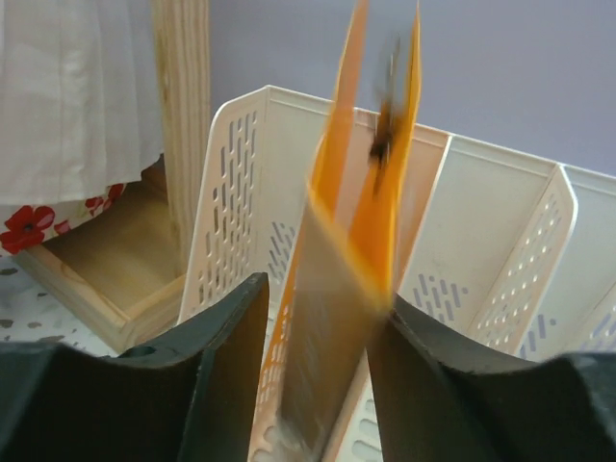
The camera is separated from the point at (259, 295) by 0.13 m.
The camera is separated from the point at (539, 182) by 0.27 m.
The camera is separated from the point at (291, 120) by 0.33 m.
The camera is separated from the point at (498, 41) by 0.30 m.
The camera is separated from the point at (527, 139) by 0.32 m.
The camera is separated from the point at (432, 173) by 0.29 m.
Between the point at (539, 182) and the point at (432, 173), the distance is 0.08 m.
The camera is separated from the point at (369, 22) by 0.35 m.
